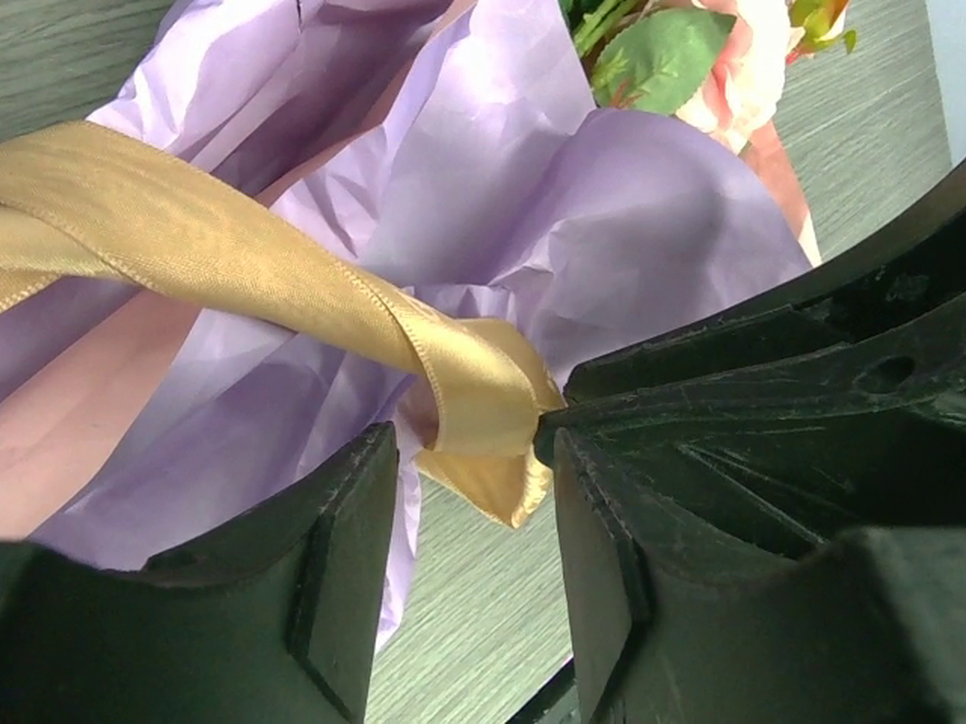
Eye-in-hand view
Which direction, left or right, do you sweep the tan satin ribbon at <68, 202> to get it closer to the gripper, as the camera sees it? Right.
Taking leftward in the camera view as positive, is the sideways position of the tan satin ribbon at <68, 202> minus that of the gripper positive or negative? Positive.
